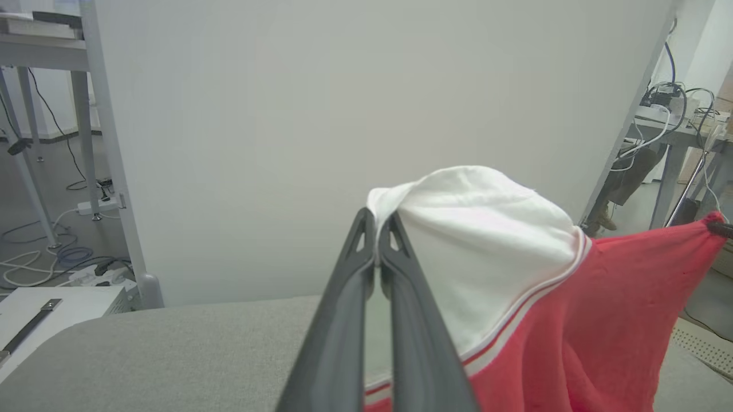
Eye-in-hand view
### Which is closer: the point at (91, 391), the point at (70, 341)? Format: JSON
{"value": "point at (91, 391)"}

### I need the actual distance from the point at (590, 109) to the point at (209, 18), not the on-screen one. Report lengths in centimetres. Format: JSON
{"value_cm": 85.3}

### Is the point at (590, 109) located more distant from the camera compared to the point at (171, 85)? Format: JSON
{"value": true}

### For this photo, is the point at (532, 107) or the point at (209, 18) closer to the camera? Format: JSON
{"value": "point at (209, 18)"}

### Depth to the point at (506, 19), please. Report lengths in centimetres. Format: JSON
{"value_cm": 55.5}

